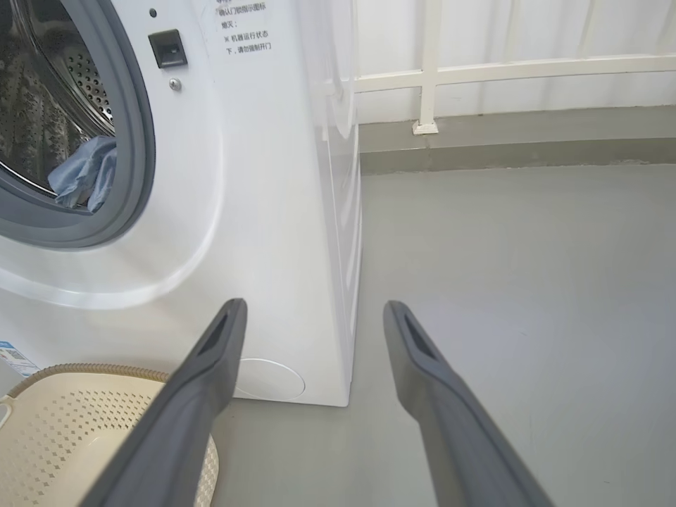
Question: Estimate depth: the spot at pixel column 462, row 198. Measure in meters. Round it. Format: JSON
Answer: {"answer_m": 0.90}

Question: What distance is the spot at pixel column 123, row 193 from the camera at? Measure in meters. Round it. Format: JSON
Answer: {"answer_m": 0.29}

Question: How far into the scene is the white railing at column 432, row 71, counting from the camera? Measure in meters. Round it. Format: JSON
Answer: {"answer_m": 0.91}

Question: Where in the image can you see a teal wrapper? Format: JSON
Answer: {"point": null}

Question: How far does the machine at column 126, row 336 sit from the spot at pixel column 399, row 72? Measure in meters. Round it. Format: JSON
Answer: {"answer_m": 0.90}

